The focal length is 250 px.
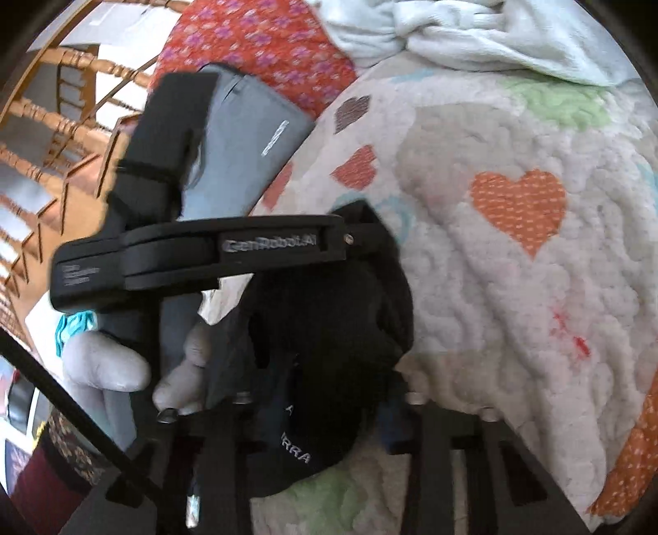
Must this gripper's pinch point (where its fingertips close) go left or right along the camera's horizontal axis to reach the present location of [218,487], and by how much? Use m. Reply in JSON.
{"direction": "left", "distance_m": 0.029}

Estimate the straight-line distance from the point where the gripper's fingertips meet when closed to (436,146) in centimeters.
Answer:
16.0

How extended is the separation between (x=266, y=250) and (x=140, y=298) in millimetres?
51

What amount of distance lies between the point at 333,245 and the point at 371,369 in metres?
0.059

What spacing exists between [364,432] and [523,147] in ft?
0.601

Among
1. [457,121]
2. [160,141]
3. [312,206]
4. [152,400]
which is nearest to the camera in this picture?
[160,141]

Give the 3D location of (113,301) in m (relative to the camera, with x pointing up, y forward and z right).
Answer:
(-0.006, 0.066, -0.075)

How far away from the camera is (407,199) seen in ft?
0.548

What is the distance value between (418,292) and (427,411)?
0.072 m

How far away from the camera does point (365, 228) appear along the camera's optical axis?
13.5 cm

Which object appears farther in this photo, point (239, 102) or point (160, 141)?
point (239, 102)

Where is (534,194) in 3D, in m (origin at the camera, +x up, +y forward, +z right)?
(0.044, 0.088, 0.103)

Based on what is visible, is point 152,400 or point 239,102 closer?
point 152,400

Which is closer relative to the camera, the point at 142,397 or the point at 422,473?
the point at 422,473

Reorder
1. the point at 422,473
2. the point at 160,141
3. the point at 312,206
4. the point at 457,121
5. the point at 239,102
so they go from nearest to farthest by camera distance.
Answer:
the point at 422,473 → the point at 160,141 → the point at 457,121 → the point at 312,206 → the point at 239,102

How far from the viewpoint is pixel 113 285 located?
59 mm

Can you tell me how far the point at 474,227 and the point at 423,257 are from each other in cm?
3.7

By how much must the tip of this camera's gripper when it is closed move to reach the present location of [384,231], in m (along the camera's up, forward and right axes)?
(0.067, 0.016, 0.034)

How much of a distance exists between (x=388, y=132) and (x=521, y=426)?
0.244m

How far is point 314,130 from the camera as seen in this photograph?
0.348 m

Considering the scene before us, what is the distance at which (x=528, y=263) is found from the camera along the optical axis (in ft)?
0.271

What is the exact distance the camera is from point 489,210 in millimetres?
107

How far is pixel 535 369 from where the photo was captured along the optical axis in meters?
0.066

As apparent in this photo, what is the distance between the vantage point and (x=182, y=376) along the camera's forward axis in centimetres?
10.4

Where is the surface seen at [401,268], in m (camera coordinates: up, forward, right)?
(0.009, 0.145, 0.045)

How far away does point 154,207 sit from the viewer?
7.4 centimetres

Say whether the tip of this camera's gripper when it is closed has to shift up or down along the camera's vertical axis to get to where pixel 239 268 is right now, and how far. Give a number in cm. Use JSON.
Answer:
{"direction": "up", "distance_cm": 4.1}
